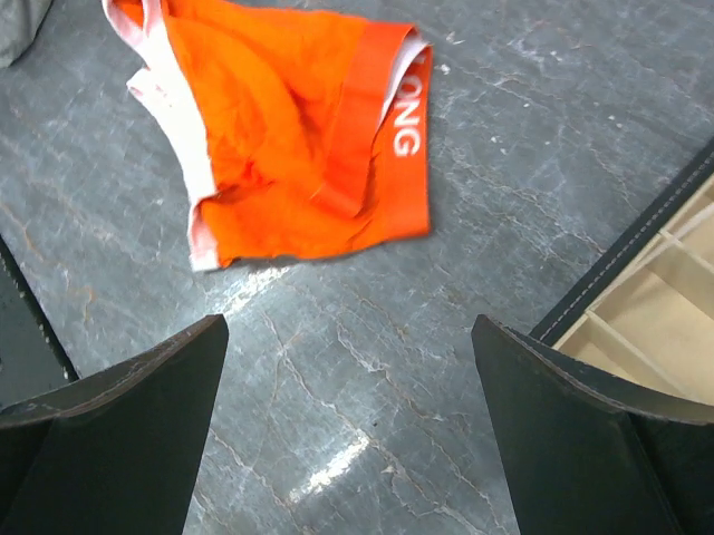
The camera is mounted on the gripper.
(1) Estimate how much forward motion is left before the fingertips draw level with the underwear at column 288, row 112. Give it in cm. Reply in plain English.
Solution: Looking down the gripper's axis, the fingertips are behind the underwear at column 288, row 112 by 20 cm.
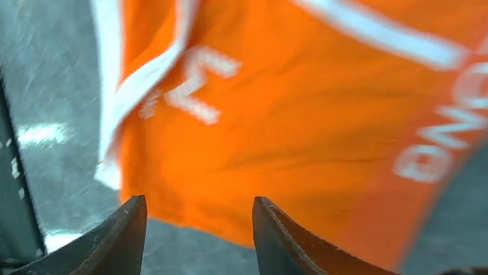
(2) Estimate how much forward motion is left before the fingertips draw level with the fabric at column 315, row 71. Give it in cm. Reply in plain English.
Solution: Looking down the gripper's axis, the fingertips are behind the fabric at column 315, row 71 by 6 cm.
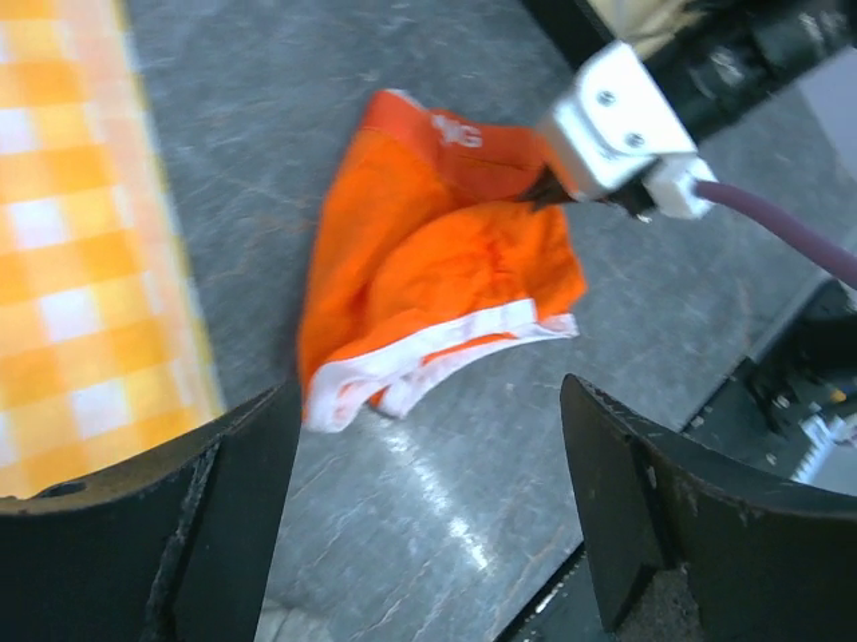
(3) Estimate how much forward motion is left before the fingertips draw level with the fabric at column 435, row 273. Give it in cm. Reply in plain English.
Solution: Looking down the gripper's axis, the fingertips are behind the fabric at column 435, row 273 by 17 cm.
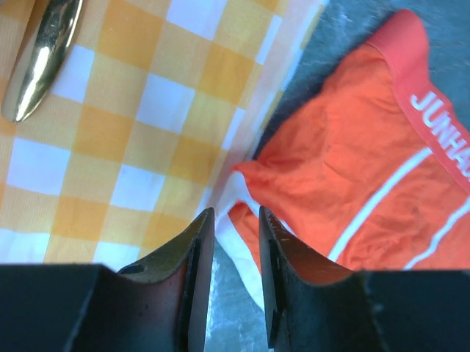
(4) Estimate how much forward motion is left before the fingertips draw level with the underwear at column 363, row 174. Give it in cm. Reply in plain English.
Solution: Looking down the gripper's axis, the fingertips are behind the underwear at column 363, row 174 by 6 cm.
